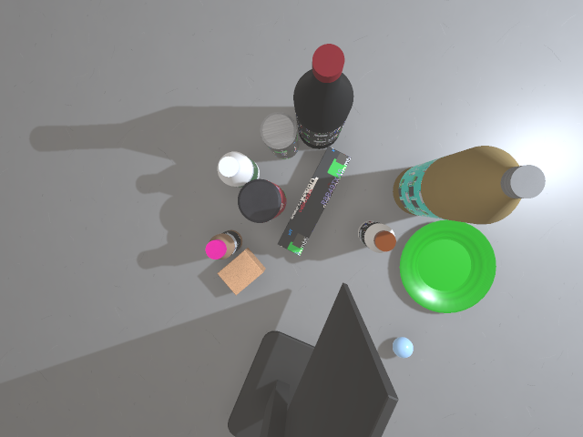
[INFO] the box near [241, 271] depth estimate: 0.603 m
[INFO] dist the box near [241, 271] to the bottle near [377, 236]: 0.246 m
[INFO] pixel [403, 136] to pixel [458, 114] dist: 0.103 m
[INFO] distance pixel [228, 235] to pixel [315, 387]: 0.266 m
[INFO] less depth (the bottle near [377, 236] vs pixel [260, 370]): The bottle near [377, 236]
